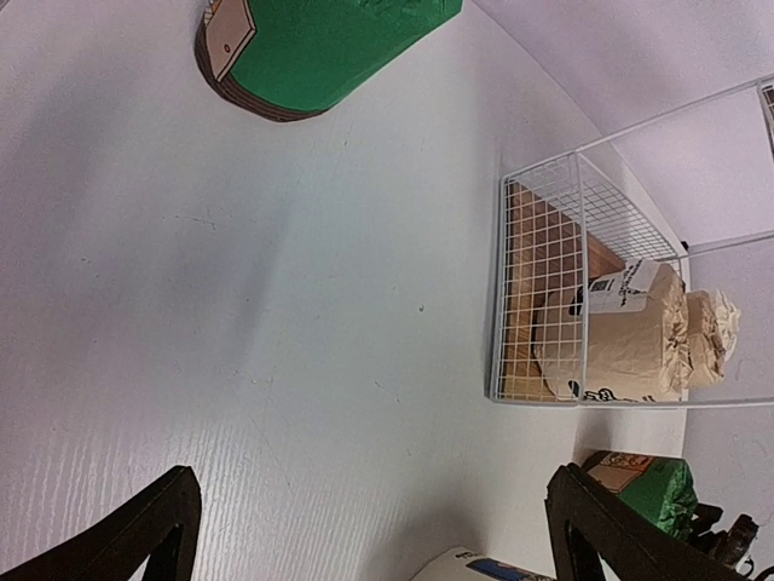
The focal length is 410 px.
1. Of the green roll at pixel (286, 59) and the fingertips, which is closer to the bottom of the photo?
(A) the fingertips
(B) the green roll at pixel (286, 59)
A
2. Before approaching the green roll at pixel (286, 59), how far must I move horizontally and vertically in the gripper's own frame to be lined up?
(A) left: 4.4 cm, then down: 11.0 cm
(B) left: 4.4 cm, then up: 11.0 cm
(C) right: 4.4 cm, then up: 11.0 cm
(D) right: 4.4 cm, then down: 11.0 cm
B
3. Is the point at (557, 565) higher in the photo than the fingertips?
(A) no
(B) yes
A
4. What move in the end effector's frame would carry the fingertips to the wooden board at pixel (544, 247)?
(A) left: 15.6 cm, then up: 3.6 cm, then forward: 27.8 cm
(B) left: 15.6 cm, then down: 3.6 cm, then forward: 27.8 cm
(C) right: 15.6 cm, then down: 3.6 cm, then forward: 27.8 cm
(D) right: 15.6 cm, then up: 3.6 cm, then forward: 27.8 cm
C
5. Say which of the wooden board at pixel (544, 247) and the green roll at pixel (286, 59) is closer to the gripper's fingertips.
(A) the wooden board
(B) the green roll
B
